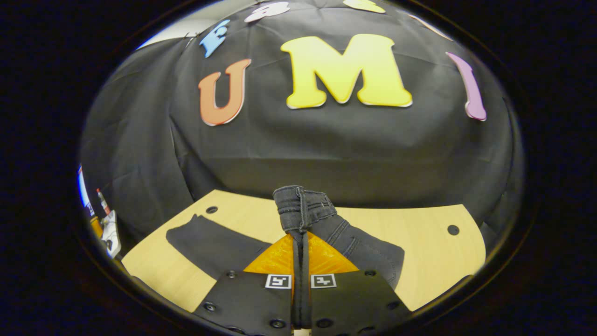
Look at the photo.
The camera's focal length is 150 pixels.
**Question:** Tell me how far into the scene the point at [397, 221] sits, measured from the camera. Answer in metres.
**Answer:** The camera is separated from the point at [397, 221] by 0.392 m.

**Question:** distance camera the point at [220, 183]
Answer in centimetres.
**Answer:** Along the camera's viewing axis, the point at [220, 183] is 69.6 cm out.

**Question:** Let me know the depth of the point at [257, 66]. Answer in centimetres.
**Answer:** Along the camera's viewing axis, the point at [257, 66] is 42.6 cm out.

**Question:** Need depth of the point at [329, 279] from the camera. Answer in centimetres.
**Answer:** Relative to the camera, the point at [329, 279] sits at a depth of 6.0 cm.

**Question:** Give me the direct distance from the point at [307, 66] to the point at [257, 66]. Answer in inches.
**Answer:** Measured point to point, the point at [307, 66] and the point at [257, 66] are 8.4 in apart.

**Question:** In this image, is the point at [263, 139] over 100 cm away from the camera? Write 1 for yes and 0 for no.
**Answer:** 0

